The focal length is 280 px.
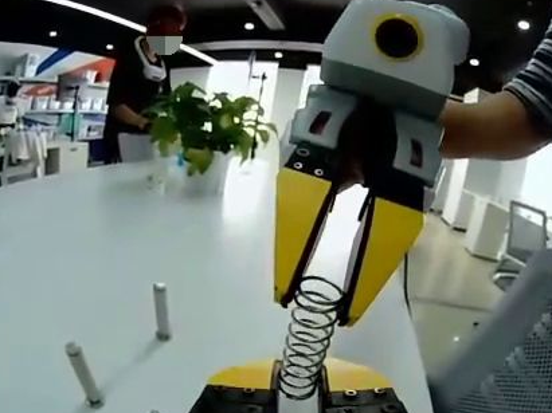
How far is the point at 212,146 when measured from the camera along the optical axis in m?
0.78

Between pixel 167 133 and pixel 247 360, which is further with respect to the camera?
pixel 167 133

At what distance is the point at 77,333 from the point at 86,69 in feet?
18.98

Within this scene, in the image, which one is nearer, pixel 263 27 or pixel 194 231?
pixel 194 231

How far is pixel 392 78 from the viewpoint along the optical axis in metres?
0.14

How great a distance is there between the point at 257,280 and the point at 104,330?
207mm

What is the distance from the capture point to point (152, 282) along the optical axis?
12.80 inches

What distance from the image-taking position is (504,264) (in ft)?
8.16

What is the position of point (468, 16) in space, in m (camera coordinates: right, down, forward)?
(2.273, -2.459, 2.335)

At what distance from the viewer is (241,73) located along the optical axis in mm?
5381

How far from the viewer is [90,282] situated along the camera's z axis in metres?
0.29

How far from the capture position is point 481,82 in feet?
12.10

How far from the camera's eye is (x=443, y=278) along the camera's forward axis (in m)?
2.46

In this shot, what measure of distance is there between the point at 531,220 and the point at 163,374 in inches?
93.88

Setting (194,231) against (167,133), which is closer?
(194,231)

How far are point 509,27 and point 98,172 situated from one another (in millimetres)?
4284

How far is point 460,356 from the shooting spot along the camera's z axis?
7.59 inches

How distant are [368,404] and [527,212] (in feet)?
7.71

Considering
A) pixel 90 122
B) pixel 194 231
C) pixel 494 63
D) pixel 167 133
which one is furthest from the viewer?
pixel 90 122

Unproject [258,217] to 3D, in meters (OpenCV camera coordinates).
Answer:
(-0.040, 0.026, 0.646)

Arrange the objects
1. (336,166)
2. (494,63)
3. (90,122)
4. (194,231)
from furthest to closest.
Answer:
(90,122), (494,63), (194,231), (336,166)

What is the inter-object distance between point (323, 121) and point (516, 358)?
0.24 metres

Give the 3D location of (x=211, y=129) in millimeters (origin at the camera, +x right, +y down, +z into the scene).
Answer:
(-185, -219, 773)
